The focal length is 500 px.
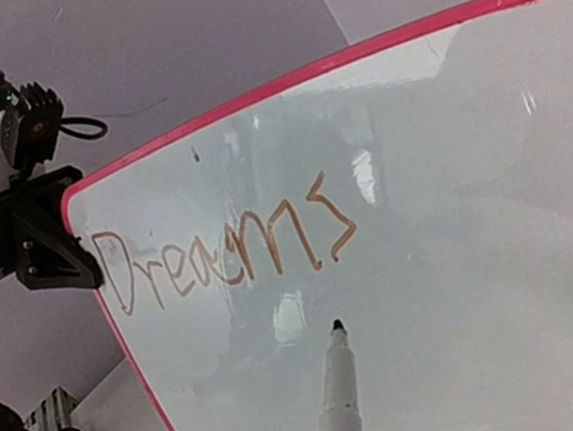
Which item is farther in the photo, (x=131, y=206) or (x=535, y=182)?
(x=131, y=206)

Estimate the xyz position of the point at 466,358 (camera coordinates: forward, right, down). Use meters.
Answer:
(0.190, 0.073, 0.059)

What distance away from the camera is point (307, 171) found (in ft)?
0.67

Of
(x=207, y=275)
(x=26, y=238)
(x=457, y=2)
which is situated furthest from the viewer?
(x=457, y=2)

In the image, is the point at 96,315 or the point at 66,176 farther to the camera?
the point at 96,315

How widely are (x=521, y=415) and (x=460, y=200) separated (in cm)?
9.8

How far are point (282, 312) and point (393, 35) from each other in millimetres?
134

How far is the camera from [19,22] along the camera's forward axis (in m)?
0.61

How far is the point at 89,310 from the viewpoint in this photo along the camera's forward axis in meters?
0.74

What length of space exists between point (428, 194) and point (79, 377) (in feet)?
2.43

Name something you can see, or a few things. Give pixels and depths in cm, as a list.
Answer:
- marker (338, 399): 11.1 cm

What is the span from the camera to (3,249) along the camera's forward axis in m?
0.33

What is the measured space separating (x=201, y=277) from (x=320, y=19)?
27.17 inches

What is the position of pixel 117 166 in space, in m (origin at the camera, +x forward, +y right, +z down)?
(0.268, -0.094, -0.027)

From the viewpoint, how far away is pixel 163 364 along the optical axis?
0.31 m

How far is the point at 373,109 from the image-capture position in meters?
0.18

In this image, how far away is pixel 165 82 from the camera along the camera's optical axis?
73.3 centimetres

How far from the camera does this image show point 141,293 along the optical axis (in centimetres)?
29.2
